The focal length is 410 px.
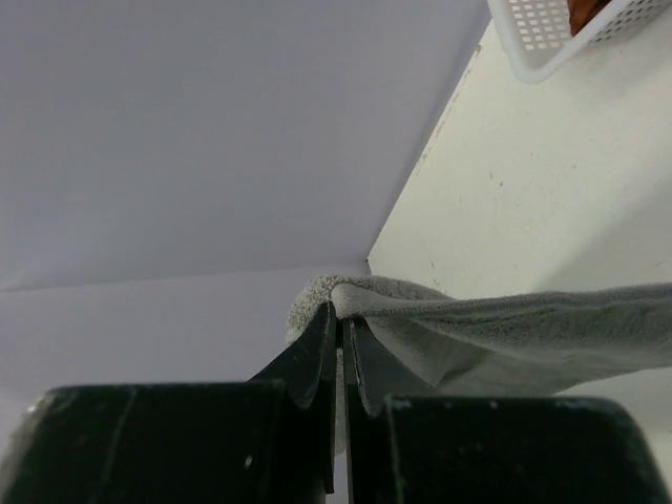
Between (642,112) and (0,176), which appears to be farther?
(0,176)

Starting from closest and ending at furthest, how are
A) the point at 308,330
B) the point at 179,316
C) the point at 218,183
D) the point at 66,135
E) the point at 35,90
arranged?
the point at 308,330, the point at 35,90, the point at 66,135, the point at 218,183, the point at 179,316

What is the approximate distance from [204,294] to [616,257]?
0.899m

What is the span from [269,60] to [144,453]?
65.6 cm

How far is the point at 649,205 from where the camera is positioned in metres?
0.409

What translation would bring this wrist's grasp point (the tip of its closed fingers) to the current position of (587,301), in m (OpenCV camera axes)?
(0.117, 0.003, 0.045)

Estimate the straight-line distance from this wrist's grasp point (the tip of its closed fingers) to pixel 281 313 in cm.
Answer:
95.5

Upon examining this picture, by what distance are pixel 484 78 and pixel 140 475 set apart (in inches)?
27.91

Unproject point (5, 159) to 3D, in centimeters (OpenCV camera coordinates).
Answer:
(-53.1, -15.6, 63.9)

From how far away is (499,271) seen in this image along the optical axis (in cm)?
63.9

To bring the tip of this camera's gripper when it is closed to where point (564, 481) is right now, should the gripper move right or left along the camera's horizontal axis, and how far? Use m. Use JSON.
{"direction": "right", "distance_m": 0.017}

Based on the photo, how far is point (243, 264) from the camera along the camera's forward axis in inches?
42.58

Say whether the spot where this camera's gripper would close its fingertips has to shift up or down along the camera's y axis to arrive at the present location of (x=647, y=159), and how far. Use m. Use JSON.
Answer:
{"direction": "up", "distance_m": 0.117}

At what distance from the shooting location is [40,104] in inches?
22.73

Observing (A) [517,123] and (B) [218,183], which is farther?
(B) [218,183]

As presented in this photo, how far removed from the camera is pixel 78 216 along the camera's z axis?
0.790 m

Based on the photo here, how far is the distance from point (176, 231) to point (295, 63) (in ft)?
1.542

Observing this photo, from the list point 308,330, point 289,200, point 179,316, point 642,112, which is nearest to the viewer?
point 308,330

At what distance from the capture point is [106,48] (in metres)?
0.535

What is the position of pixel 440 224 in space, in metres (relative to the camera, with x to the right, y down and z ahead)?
(0.183, -0.066, 0.791)

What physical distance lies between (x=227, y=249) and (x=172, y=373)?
1.022ft

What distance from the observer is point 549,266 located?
1.776ft

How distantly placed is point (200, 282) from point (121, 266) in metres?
0.188

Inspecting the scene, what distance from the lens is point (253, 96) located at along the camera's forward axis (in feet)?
2.130

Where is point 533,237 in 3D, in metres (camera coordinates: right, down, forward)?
(0.260, -0.029, 0.565)

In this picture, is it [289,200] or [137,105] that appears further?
[289,200]

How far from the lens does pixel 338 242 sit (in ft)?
3.592
